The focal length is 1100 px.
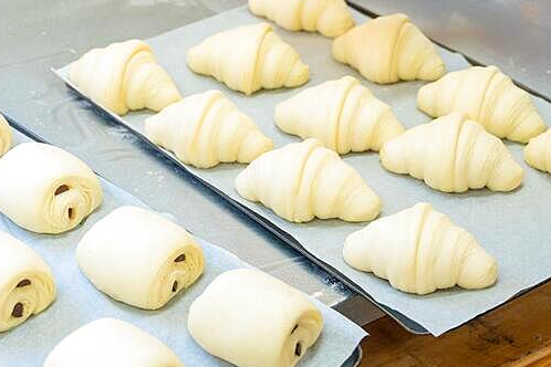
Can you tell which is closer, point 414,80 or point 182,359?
point 182,359

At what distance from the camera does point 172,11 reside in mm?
1983

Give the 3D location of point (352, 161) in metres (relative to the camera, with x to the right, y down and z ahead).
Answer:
(0.11, -0.03, 1.58)

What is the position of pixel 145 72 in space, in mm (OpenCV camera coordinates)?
(-194, -166, 1641)

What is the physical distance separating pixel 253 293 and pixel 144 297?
137mm

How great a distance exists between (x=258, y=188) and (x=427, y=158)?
231 millimetres

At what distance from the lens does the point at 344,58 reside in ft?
5.91

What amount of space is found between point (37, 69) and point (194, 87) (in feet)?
0.91

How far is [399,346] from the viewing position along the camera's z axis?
1.49m

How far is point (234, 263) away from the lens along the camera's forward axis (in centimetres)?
136

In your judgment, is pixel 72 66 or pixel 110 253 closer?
pixel 110 253

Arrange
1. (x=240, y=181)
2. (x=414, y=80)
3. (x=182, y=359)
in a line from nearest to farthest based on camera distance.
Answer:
(x=182, y=359)
(x=240, y=181)
(x=414, y=80)

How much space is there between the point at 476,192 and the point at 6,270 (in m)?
0.65

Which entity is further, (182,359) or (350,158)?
(350,158)

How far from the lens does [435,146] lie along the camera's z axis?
148 centimetres

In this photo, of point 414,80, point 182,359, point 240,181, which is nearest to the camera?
point 182,359

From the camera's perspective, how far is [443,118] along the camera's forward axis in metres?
1.53

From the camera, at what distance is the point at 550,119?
1659 millimetres

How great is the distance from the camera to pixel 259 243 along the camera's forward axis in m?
1.44

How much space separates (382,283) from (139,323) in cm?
30

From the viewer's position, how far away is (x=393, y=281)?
1.33 meters

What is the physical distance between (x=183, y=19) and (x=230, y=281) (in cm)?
82

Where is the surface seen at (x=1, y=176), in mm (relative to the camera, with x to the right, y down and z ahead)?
(-360, -10, 1427)
